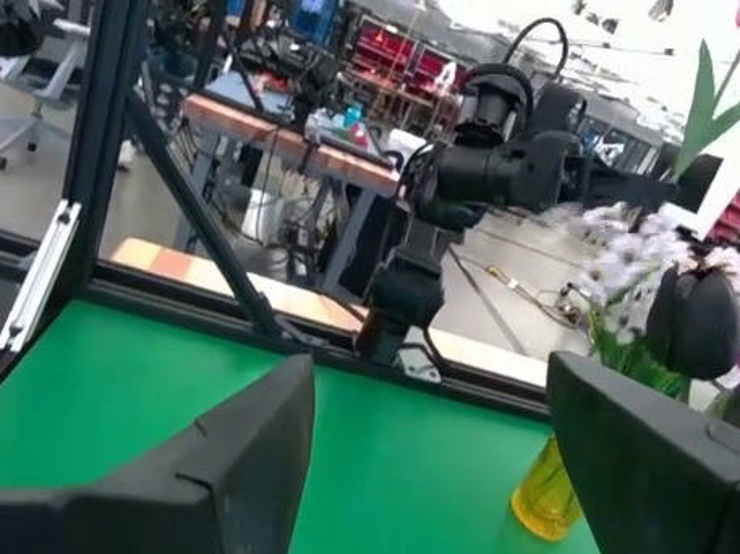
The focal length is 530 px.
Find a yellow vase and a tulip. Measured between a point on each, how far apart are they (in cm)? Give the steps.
Yellow vase: pixel (546, 507), depth ≈ 52.3 cm
Tulip: pixel (693, 323), depth ≈ 19.4 cm
Offset across the image ≈ 21.5 cm
Depth offset = 52.3 - 19.4 = 32.9 cm
Total distance = √(offset across the image² + depth offset²) = √(21.5² + 32.9²) = 39.3 cm
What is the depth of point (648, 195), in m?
0.441
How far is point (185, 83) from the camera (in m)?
1.835
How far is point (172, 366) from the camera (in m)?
0.531
